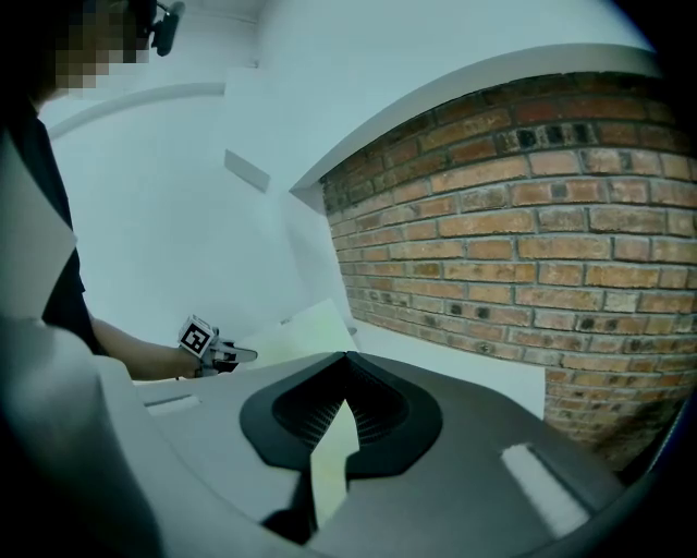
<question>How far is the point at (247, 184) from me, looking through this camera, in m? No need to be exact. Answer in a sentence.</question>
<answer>The camera is separated from the point at (247, 184) by 0.65 m.</answer>
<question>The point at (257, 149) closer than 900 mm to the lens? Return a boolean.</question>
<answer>true</answer>
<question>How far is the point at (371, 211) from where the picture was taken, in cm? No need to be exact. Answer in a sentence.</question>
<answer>The distance from the camera to the point at (371, 211) is 55 cm.</answer>
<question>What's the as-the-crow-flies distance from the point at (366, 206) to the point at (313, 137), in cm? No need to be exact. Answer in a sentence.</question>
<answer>A straight line from the point at (366, 206) to the point at (313, 137) would be 29 cm long.</answer>
